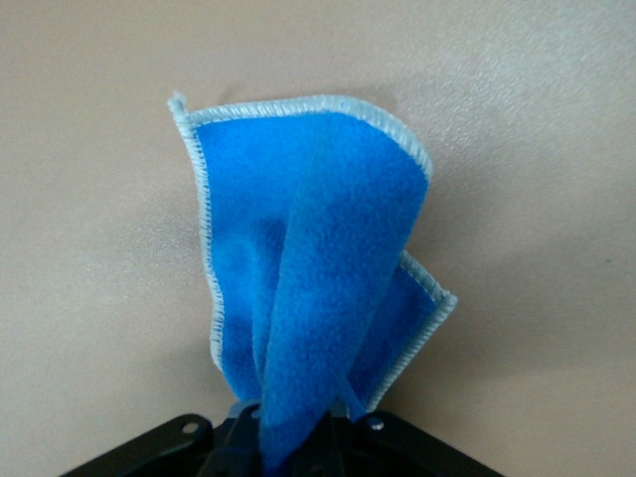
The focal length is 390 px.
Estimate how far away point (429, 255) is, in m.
0.15
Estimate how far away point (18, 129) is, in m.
0.18
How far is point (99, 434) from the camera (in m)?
0.21
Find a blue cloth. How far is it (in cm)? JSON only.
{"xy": [312, 184], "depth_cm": 10.9}
